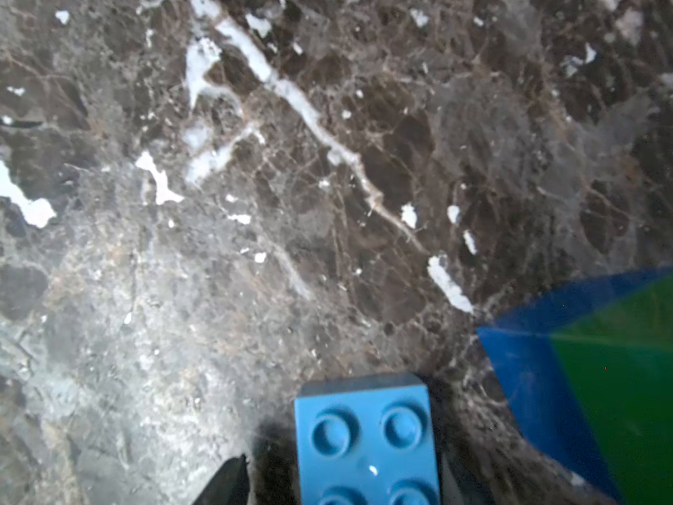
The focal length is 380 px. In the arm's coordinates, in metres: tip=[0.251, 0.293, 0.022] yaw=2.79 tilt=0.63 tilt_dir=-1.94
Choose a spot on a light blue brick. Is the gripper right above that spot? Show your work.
Light blue brick: at (365, 435)
Spot straight below the gripper: (338, 476)
Error right in the picture ≈ 0.006 m
Error up in the picture ≈ 0.012 m
Picture right, in the arm's axes = (cos(yaw), sin(yaw)) = (cos(2.79), sin(2.79)) = (-0.939, 0.344)
Picture up, in the arm's axes = (-sin(yaw), cos(yaw)) = (-0.344, -0.939)
Move = error right * picture right + error up * picture up = 0.006 * (-0.939, 0.344) + 0.012 * (-0.344, -0.939) = (-0.010, -0.009) m
New position = tip + move = (0.251, 0.293) + (-0.010, -0.009) = (0.241, 0.284) m
Length of the move = sqrt((-0.010)^2 + (-0.009)^2) = 0.013 m
Lined up (within 0.02 m)? 0.013 < 0.02, so yes
